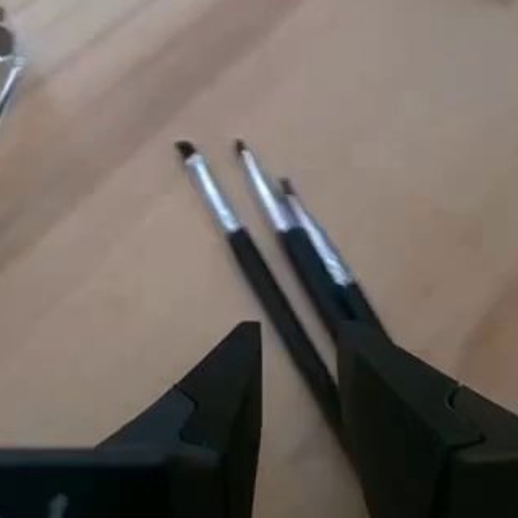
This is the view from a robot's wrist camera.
If a detector's box slid from the silver ferrule near column 208, row 188 onto the long dark handle near column 301, row 348 by mistake, did it slide left or right?
1: right
2: left
1

Poking the long dark handle near column 301, row 348 so it drifts toward the silver ferrule near column 208, row 188: left or right side, as the camera sees it?
1: right
2: left
1

